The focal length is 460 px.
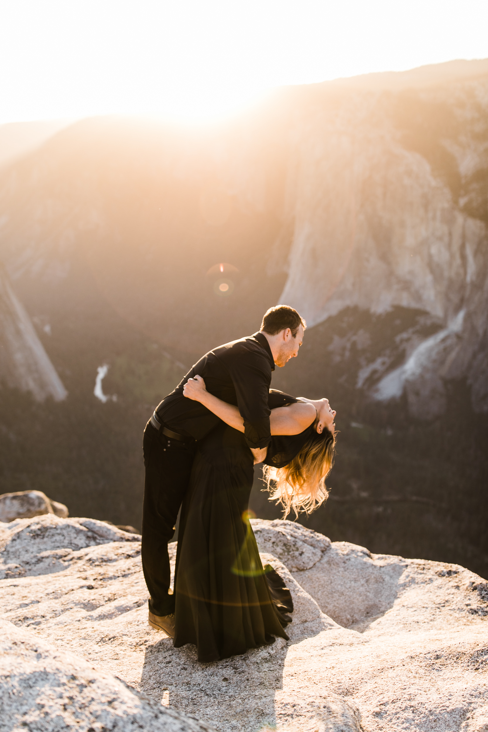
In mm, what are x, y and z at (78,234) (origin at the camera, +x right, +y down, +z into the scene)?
(-15123, -11957, 41750)

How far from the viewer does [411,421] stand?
17359 millimetres

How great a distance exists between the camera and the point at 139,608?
3.57m

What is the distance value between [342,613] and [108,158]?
4443cm

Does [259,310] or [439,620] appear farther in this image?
[259,310]

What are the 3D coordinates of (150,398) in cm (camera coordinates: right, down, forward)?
(-362, 127, 1777)

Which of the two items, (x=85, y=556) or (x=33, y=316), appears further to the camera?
(x=33, y=316)

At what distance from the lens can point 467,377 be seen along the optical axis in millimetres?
18469

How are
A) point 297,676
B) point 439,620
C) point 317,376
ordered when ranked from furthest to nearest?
1. point 317,376
2. point 439,620
3. point 297,676

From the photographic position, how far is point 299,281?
2706 cm

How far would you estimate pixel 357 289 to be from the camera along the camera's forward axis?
23.9 metres

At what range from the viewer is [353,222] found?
79.4ft

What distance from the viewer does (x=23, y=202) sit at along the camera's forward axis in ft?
137

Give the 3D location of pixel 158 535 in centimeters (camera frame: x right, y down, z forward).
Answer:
(-57, 113, 305)

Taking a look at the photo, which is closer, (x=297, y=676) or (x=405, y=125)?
(x=297, y=676)

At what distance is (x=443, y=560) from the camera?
9555mm

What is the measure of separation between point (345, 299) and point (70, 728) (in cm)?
2399

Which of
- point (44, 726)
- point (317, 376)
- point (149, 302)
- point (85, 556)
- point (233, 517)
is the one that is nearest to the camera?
point (44, 726)

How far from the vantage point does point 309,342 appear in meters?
22.7

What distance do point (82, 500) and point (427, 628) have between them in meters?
9.45

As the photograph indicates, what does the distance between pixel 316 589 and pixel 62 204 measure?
44.4 metres

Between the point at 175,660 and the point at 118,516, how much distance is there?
830cm

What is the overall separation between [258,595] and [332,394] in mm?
15959
